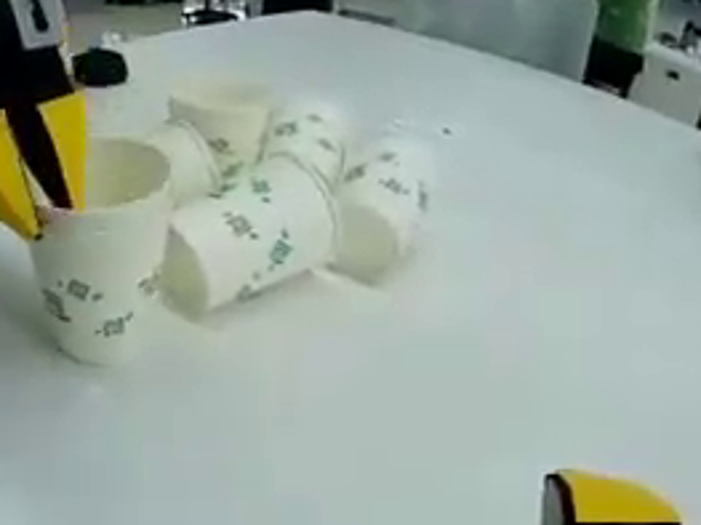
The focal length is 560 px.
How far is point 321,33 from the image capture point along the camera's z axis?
1.01m

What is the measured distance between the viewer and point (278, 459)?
0.23 m

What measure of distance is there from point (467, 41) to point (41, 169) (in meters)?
1.08

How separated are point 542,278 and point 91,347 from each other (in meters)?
0.30

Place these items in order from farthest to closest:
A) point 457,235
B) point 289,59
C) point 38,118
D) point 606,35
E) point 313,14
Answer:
point 606,35
point 313,14
point 289,59
point 457,235
point 38,118

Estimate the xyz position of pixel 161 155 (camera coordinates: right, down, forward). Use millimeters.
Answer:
(-84, -48, 239)

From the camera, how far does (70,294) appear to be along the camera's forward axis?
0.21 metres

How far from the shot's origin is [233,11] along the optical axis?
4266mm

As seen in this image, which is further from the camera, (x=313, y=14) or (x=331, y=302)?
(x=313, y=14)

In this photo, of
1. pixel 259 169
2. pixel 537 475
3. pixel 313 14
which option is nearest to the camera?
pixel 537 475

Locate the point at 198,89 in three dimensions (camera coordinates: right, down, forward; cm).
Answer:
(-9.9, -11.5, 35.2)

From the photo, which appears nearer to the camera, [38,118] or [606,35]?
[38,118]

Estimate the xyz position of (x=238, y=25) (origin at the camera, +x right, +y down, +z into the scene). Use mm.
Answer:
(-200, -445, 975)

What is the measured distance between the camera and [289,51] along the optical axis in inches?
32.99

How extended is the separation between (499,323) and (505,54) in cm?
90.4

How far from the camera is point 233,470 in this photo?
0.22 metres

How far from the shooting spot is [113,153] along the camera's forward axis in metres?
0.24

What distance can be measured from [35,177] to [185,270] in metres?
0.10

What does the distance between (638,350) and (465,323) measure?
0.13 metres

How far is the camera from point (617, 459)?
25.8 cm

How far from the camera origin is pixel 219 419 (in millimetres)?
241

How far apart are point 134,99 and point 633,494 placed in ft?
1.95

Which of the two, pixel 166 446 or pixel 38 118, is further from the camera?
pixel 166 446
